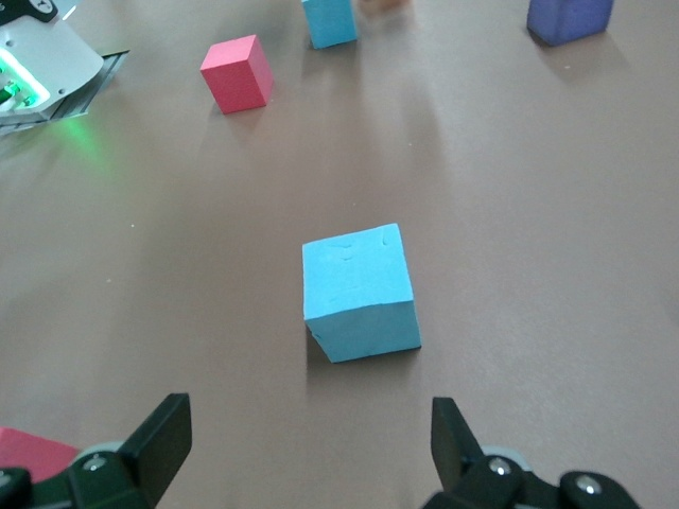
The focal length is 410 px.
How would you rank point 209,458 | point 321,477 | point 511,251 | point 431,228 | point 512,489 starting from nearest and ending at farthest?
point 512,489 < point 321,477 < point 209,458 < point 511,251 < point 431,228

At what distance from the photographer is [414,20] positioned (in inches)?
21.52

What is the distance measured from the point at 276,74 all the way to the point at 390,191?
29.2 cm

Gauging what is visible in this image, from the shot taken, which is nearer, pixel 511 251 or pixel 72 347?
pixel 511 251

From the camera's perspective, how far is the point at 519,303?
10.66 inches

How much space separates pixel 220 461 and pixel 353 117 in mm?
349

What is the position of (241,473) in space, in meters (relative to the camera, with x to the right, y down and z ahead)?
(-0.061, 0.131, 0.246)

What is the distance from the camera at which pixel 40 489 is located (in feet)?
0.336

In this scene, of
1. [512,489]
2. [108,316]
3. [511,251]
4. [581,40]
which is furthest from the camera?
[581,40]

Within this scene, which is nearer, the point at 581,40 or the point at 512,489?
the point at 512,489

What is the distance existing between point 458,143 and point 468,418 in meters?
0.247

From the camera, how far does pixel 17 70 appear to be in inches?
23.11

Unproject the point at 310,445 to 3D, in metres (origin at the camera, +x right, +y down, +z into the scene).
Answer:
(-0.019, 0.115, 0.247)

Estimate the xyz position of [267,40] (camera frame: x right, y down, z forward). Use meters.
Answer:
(-0.112, -0.326, 0.617)

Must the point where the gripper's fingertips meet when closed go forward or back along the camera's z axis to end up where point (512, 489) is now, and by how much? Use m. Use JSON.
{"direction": "back", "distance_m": 0.069}

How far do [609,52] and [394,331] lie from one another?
380mm

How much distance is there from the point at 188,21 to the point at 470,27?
20.81 inches

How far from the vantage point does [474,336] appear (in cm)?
26.4

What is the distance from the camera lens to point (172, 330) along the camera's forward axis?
1.067ft

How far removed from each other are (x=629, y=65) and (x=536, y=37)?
0.107 metres

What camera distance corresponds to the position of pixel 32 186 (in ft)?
1.701

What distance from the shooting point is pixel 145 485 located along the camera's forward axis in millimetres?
115

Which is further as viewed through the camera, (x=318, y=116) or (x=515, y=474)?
(x=318, y=116)

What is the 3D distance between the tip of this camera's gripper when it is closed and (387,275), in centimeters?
9.7

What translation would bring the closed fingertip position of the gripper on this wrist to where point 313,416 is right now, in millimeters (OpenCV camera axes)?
(-7, 41, 94)

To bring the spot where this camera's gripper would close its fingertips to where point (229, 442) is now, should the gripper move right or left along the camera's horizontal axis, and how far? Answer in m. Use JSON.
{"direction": "left", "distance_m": 0.061}

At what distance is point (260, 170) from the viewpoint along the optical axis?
0.425 metres
